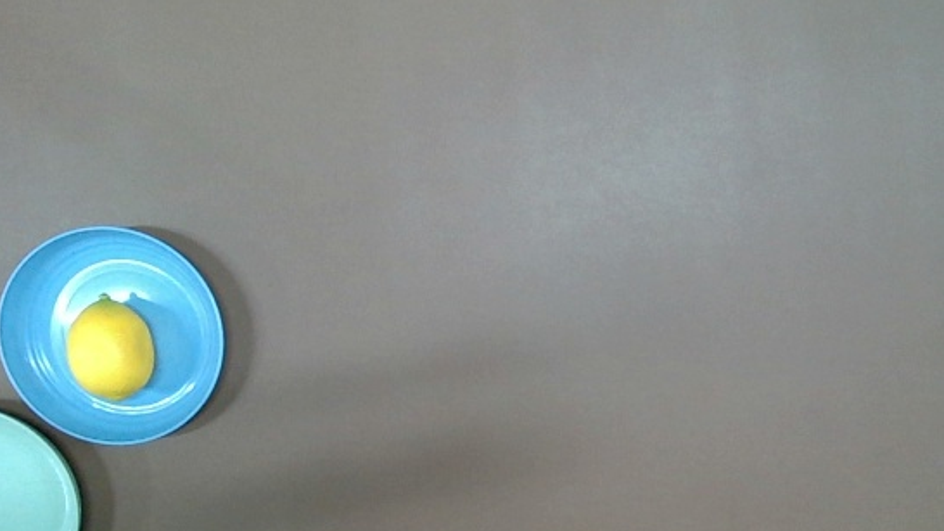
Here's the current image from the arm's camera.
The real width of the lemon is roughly eight centimetres.
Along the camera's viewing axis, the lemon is fifty-six centimetres out.
